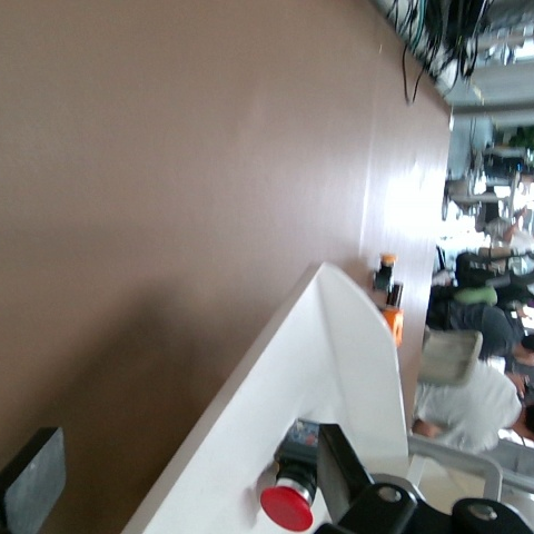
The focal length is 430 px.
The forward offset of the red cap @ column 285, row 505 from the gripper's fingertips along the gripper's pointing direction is 12.2cm.
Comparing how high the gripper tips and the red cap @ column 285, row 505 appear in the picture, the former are higher.
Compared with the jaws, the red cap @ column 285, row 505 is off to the right.
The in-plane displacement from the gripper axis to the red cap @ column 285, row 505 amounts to 5.5cm right and 11.0cm down.
